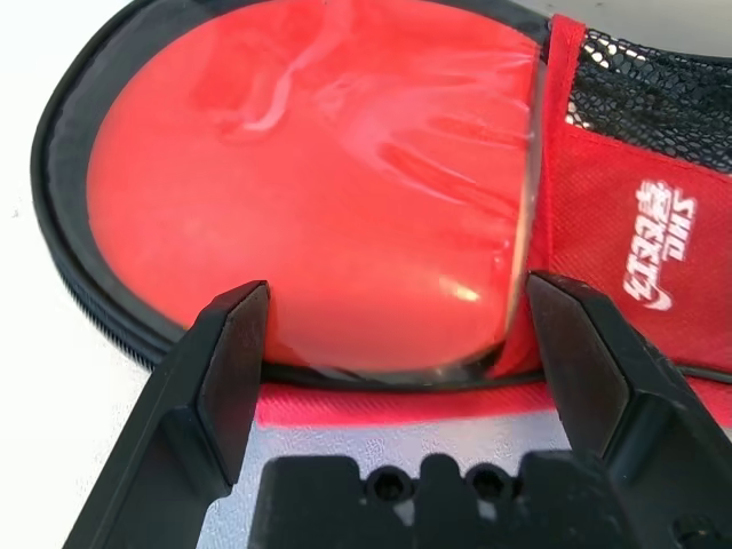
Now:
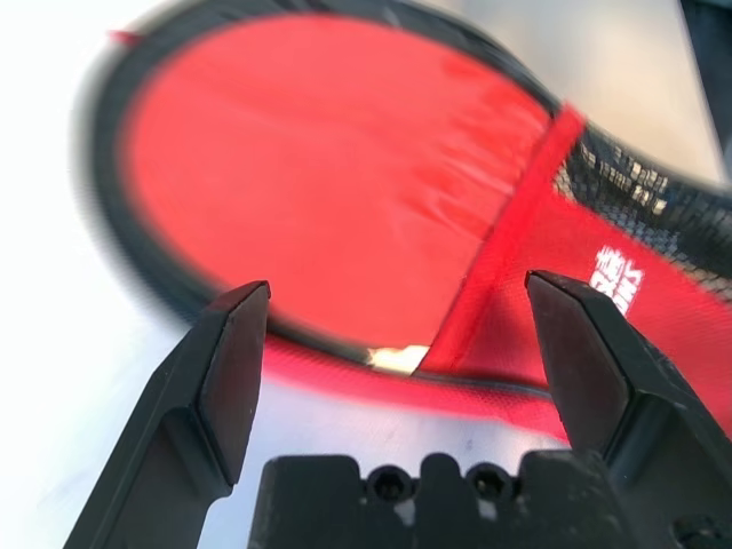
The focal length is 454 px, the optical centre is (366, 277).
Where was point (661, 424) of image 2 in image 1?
on the gripper
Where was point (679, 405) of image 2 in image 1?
on the gripper
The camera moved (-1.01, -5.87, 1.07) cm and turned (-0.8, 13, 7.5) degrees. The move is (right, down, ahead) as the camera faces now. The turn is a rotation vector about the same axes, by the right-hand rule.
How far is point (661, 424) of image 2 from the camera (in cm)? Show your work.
Same point in image 1: it moves with the camera, so can't triangulate
Estimated depth ~ 7.4 cm
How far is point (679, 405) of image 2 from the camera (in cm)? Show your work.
Same point in image 1: it moves with the camera, so can't triangulate
Estimated depth ~ 7.1 cm
